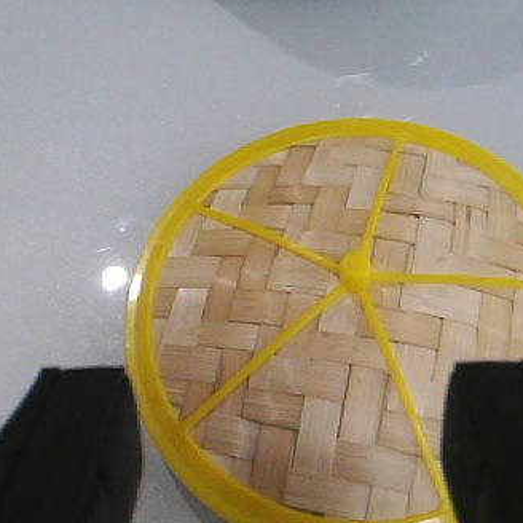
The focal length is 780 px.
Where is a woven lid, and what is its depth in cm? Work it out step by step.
Location: (345, 260)
Edges: (202, 500), (506, 164)
Size in the image = sqrt((506 - 202)**2 + (500 - 164)**2) = 453 px
Real size ~ 22.0 cm
Distance = focal length * real size / size in the image = 780 * 22.0 / 453 = 37.9 cm
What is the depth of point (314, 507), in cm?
31.9
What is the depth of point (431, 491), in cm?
31.7
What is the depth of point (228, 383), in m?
0.34
